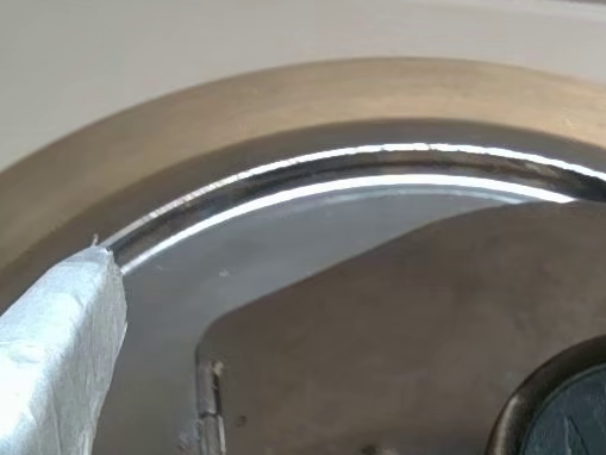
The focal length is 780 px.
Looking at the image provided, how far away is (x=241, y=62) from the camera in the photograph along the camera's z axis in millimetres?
240

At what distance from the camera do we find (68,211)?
18.9cm

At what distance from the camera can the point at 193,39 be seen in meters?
0.246

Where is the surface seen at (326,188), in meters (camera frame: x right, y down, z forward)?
(0.006, -0.009, 0.198)

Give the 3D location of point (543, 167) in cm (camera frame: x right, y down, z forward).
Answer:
(6.3, -1.6, 20.0)

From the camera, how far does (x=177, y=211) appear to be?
0.190m

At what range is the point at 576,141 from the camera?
0.669 ft

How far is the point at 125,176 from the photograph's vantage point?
0.197 meters

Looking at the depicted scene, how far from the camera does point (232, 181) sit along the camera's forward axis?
19.6 centimetres

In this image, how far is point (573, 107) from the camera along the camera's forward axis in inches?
8.35

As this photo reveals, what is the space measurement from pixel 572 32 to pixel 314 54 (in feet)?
0.270

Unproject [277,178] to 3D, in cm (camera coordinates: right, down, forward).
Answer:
(-0.6, -1.2, 19.8)

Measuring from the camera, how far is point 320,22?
0.251m
